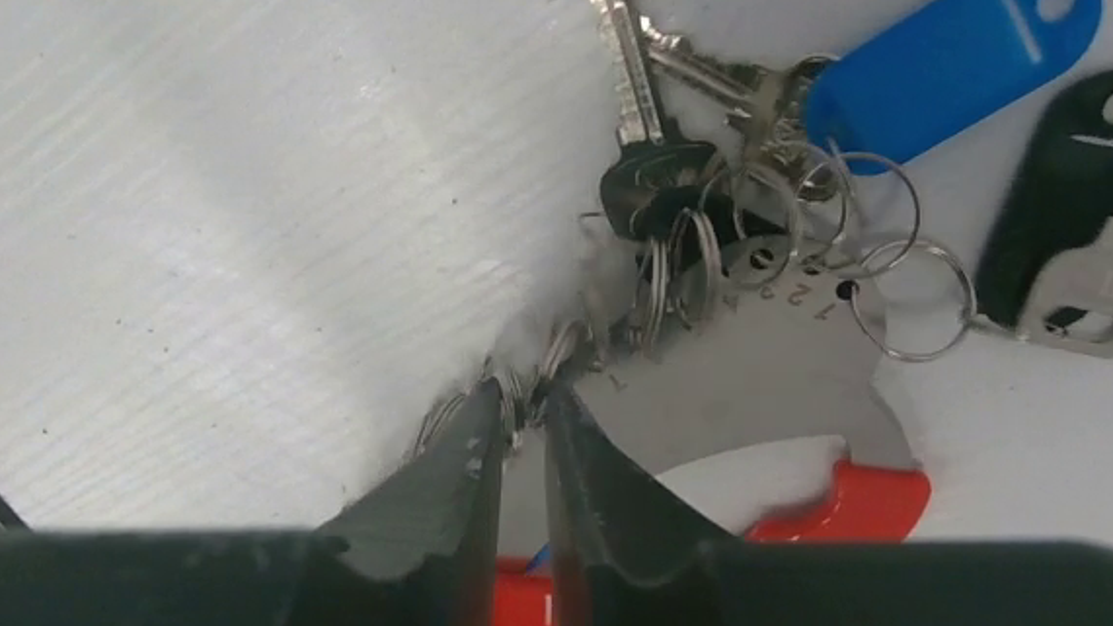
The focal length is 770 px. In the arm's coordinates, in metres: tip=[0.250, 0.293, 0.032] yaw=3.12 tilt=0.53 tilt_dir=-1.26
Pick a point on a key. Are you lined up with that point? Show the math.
Key: at (663, 170)
Going straight down, the gripper lands at: (540, 357)
Offset right in the picture ≈ 0.025 m
Offset up in the picture ≈ 0.043 m
Picture right, in the arm's axes = (cos(yaw), sin(yaw)) = (cos(3.12), sin(3.12)) = (-1.000, 0.022)
Picture up, in the arm's axes = (-sin(yaw), cos(yaw)) = (-0.022, -1.000)
Move = offset right × picture right + offset up × picture up = 0.025 × (-1.000, 0.022) + 0.043 × (-0.022, -1.000) = (-0.026, -0.042) m
New position = tip + move = (0.250, 0.293) + (-0.026, -0.042) = (0.224, 0.251) m
Length of the move = √((-0.026)² + (-0.042)²) = 0.049 m
Lined up (within 0.02 m)? 0.049 ≥ 0.02, so no
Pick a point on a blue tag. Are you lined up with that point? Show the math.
Blue tag: at (1018, 24)
Going straight down, the gripper lands at: (540, 357)
Offset right in the picture ≈ 0.082 m
Offset up in the picture ≈ 0.069 m
Picture right, in the arm's axes = (cos(yaw), sin(yaw)) = (cos(3.12), sin(3.12)) = (-1.000, 0.022)
Picture up, in the arm's axes = (-sin(yaw), cos(yaw)) = (-0.022, -1.000)
Move = offset right × picture right + offset up × picture up = 0.082 × (-1.000, 0.022) + 0.069 × (-0.022, -1.000) = (-0.084, -0.067) m
New position = tip + move = (0.250, 0.293) + (-0.084, -0.067) = (0.166, 0.226) m
Length of the move = √((-0.084)² + (-0.067)²) = 0.107 m
Lined up (within 0.02 m)? 0.107 ≥ 0.02, so no
